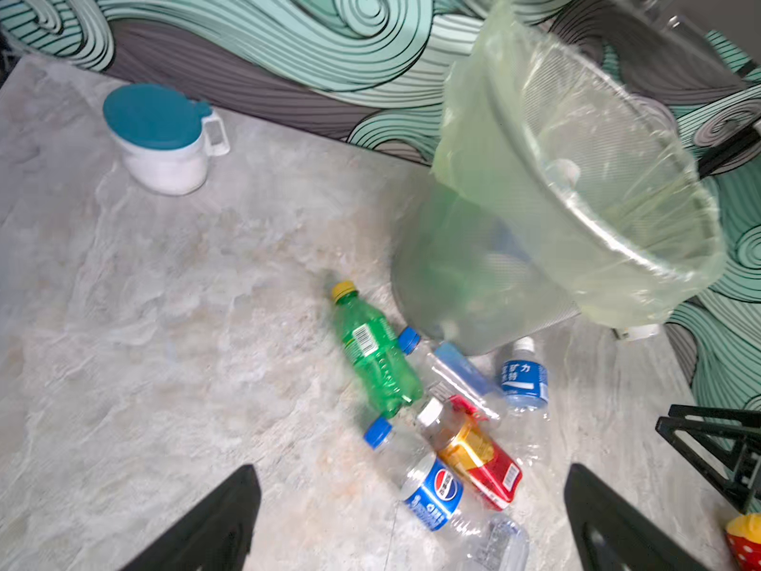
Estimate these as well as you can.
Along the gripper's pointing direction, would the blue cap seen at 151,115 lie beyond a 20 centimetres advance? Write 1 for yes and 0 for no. 1
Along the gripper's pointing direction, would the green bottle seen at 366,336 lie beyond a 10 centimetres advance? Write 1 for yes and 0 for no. 1
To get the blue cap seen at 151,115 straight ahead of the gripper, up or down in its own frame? up
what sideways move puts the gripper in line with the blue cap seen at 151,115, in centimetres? 27 centimetres left
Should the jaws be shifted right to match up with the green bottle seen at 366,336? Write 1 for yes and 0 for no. 0
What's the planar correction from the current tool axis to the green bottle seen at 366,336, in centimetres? 5 centimetres left, then 11 centimetres down
